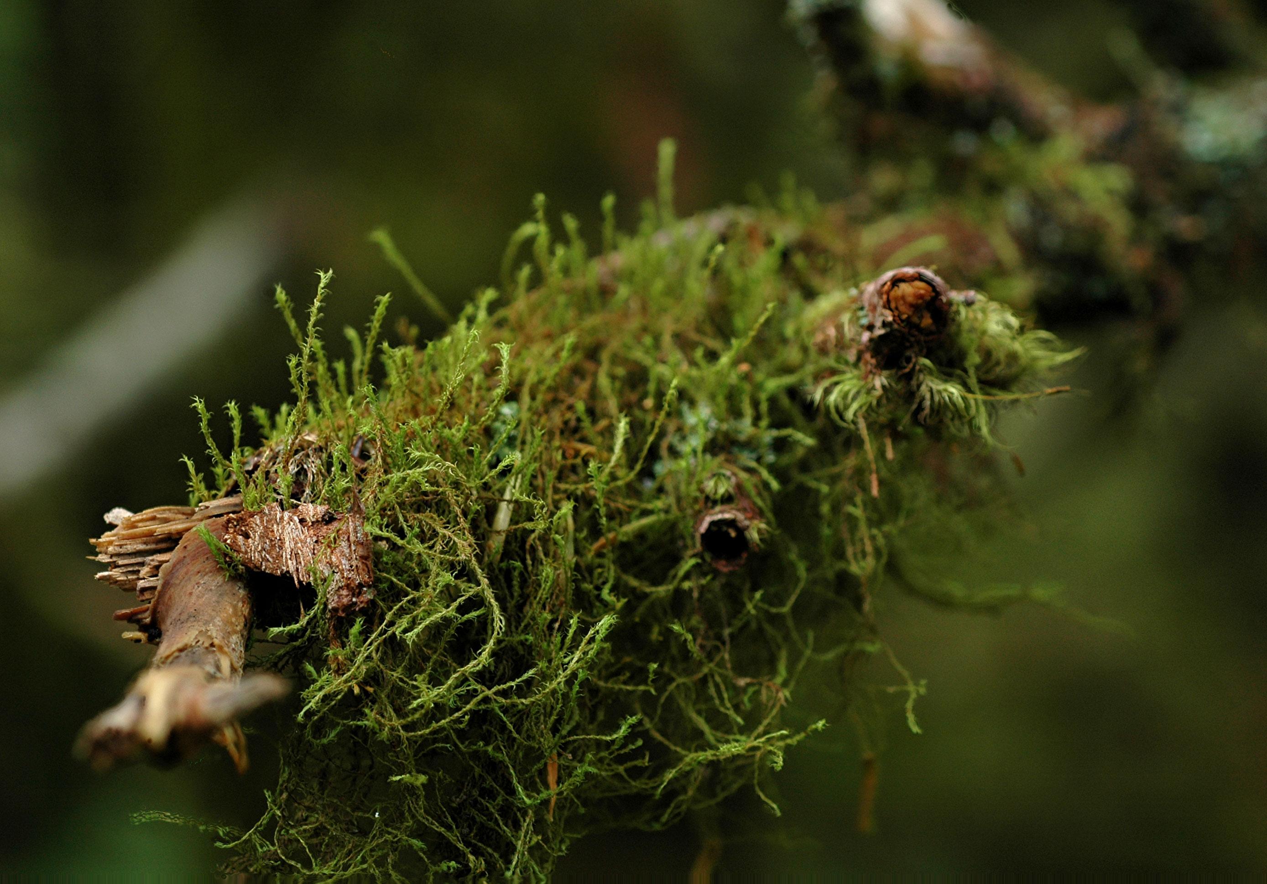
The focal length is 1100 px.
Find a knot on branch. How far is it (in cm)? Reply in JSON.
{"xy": [906, 316], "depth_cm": 12.6}
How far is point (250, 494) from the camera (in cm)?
11.1
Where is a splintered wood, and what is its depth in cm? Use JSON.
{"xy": [252, 545], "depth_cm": 10.9}
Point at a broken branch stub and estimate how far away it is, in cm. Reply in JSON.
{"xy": [188, 666], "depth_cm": 9.4}
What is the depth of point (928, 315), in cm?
12.5
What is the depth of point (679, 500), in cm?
13.3
